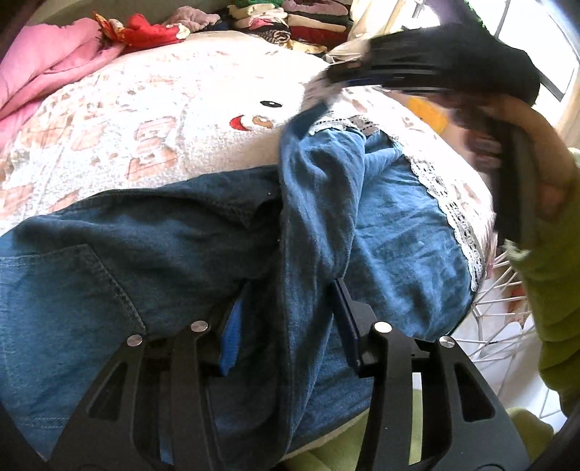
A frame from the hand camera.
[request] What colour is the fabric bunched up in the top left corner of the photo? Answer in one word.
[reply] Pink
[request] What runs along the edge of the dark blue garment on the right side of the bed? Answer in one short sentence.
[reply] A pale, lacy trim runs along its edge.
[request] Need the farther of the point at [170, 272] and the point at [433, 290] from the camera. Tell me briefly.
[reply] It would be the point at [433, 290].
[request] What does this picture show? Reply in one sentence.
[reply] A black gripper is handling dark blue clothing on a bed, with a blurry hand holding a black device at the right and piles of folded fabric at the back.
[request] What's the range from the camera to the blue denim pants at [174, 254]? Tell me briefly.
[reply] Maybe 98 millimetres.
